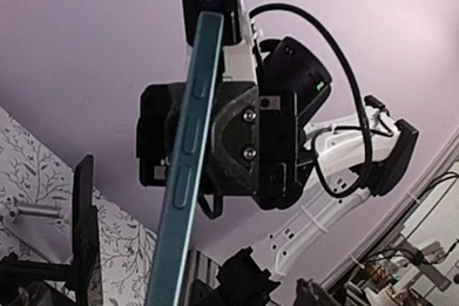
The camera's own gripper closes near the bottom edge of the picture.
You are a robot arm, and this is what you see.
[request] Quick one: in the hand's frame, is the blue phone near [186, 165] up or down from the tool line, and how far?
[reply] 3.0 cm up
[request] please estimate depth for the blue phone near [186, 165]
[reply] 9.9 cm
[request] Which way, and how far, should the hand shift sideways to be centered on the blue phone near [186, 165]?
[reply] 0.3 cm right
